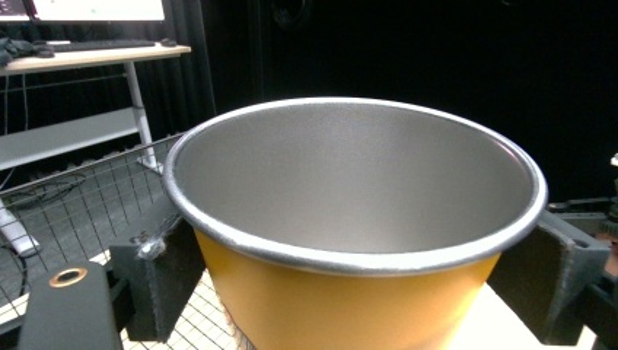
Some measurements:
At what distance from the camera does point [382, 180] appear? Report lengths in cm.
10cm
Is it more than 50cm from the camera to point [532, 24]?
Yes
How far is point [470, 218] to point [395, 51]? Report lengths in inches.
54in
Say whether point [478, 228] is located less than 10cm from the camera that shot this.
Yes
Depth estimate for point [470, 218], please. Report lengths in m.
0.08m
